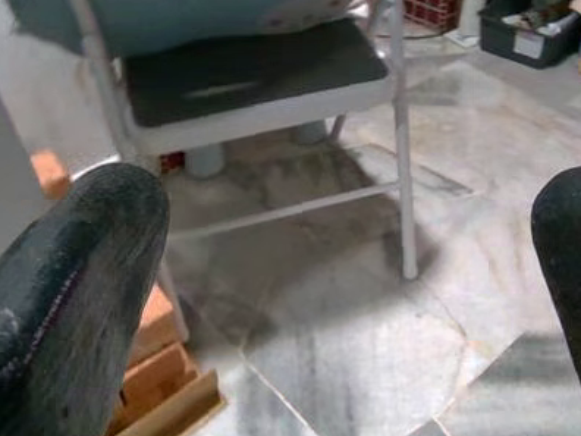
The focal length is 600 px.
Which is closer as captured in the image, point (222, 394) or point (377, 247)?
point (222, 394)

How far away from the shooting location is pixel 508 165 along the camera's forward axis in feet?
3.88

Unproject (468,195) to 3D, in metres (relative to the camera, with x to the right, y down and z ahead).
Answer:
(0.343, -0.043, 1.135)

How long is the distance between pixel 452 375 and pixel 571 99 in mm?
774

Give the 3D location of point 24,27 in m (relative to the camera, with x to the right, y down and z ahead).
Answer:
(-0.321, -0.230, 0.703)

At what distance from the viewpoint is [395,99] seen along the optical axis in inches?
33.00

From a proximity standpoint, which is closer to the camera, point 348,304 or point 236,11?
point 236,11

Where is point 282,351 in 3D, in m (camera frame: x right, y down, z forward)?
(-0.012, 0.205, 0.941)

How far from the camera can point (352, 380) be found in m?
0.90

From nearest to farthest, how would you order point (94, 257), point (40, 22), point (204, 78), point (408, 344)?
point (94, 257)
point (40, 22)
point (204, 78)
point (408, 344)

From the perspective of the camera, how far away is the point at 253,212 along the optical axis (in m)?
1.17

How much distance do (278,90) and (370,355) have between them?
1.397 feet

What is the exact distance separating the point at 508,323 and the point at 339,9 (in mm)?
547

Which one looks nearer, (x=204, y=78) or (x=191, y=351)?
(x=204, y=78)

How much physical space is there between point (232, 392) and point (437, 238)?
1.463 feet

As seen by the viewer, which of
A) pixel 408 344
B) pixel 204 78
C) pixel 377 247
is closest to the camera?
pixel 204 78

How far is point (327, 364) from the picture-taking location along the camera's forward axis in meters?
0.92

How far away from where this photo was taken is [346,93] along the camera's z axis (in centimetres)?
79.5

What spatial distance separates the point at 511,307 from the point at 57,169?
0.77 meters

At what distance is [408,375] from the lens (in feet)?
2.93

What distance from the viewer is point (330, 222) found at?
112.4 centimetres

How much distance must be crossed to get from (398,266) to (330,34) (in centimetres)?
41.3

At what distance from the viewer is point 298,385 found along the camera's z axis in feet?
2.95
